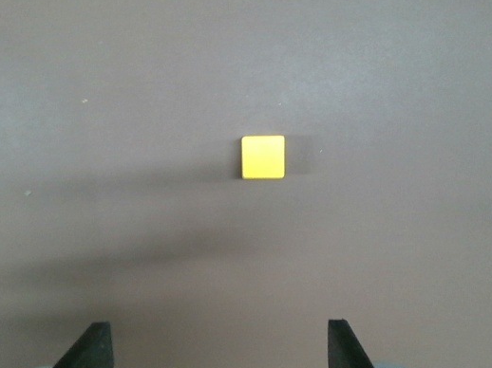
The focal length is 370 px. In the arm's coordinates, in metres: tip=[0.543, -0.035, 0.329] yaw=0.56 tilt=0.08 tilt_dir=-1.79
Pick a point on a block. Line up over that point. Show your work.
Block: pixel (264, 156)
Where the gripper would land: (248, 194)
Offset right in the image ≈ 0.022 m
Offset up in the image ≈ 0.051 m
Image right, in the arm's axes = (cos(yaw), sin(yaw)) = (cos(0.56), sin(0.56)) = (0.847, 0.531)
Image up, in the arm's axes = (-sin(yaw), cos(yaw)) = (-0.531, 0.847)
Move = offset right × image right + offset up × image up = 0.022 × (0.847, 0.531) + 0.051 × (-0.531, 0.847) = (-0.008, 0.055) m
New position = tip + move = (0.543, -0.035) + (-0.008, 0.055) = (0.535, 0.020) m
Distance to move = √((-0.008)² + 0.055²) = 0.056 m
Lined up to begin with (within 0.02 m)? 0.056 ≥ 0.02, so no
